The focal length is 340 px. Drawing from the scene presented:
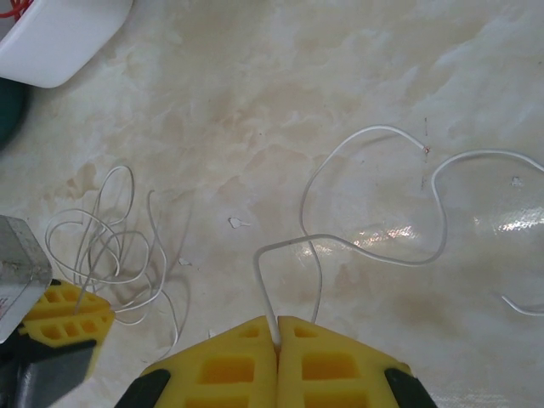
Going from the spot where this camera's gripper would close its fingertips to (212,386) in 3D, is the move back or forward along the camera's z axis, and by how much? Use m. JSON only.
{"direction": "back", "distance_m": 0.035}

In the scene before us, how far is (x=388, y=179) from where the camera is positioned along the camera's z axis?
0.18 metres

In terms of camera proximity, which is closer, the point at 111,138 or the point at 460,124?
the point at 460,124

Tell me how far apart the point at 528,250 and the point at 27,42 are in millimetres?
332

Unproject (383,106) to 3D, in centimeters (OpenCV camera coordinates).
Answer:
(6.1, -5.5, 18.1)

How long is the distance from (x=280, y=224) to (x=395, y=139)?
81 mm

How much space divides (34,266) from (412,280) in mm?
172

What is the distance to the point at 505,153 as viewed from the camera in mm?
156

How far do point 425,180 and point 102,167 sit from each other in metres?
0.25

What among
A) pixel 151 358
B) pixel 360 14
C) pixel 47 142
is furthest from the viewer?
pixel 47 142

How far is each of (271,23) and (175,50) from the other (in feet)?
0.26

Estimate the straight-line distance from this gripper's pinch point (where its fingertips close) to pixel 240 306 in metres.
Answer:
0.13

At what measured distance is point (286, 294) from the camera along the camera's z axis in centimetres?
20.2

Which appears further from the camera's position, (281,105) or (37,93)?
(37,93)

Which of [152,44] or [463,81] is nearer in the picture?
[463,81]

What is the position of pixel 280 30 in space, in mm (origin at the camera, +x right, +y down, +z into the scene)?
(6, -112, 210)

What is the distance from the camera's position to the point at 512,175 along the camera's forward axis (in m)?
0.15

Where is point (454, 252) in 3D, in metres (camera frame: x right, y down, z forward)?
(0.090, 0.022, 0.164)

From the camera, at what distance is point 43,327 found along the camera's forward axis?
0.581ft

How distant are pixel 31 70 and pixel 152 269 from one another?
186 millimetres

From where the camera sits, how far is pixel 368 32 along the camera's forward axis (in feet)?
0.61

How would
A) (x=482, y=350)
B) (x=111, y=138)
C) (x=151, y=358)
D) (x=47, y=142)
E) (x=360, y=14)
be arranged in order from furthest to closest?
1. (x=47, y=142)
2. (x=111, y=138)
3. (x=151, y=358)
4. (x=360, y=14)
5. (x=482, y=350)

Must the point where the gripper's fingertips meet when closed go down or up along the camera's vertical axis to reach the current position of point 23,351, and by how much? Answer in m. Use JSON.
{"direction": "down", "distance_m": 0.034}

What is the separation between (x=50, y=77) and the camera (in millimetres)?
279

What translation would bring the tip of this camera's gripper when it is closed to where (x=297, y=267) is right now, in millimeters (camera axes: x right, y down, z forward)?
(14, 0, 106)

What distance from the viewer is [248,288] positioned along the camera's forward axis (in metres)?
0.21

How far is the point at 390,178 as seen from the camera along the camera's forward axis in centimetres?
17.9
